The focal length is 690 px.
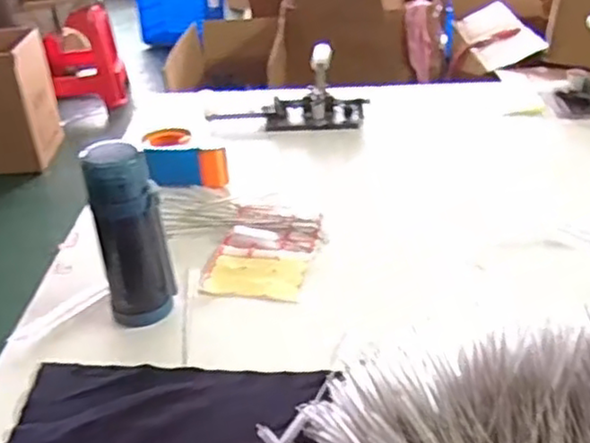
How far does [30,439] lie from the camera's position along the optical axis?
2.007 ft

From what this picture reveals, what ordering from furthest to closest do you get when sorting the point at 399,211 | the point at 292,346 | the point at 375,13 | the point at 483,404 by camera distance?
the point at 375,13 → the point at 399,211 → the point at 292,346 → the point at 483,404

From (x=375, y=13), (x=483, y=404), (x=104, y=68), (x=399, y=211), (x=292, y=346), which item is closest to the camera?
(x=483, y=404)

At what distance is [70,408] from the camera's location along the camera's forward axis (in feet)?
2.116

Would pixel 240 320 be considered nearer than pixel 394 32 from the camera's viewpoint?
Yes

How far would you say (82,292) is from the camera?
78.2 centimetres

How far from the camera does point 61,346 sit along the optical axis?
0.709m

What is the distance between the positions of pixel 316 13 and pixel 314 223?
137.0cm

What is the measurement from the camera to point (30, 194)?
2.057m

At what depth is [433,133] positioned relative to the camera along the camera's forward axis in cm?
114.1

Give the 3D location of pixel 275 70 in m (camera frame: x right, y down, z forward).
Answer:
(-0.053, -0.413, 1.882)

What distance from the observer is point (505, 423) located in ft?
1.811

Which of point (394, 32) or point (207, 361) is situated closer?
point (207, 361)

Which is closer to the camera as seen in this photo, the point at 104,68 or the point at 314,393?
the point at 314,393

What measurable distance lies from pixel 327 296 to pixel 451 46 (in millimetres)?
1794

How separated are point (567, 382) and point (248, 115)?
2.335ft

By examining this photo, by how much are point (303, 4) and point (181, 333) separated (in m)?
1.568

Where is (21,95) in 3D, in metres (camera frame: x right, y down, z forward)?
(-0.800, -0.368, 2.018)

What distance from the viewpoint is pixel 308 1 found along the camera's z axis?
207.2 centimetres

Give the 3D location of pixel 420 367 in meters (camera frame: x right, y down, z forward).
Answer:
(0.105, 0.122, 0.574)

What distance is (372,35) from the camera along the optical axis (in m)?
2.098

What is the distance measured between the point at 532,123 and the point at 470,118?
9.9 centimetres

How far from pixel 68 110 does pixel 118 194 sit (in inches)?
72.03
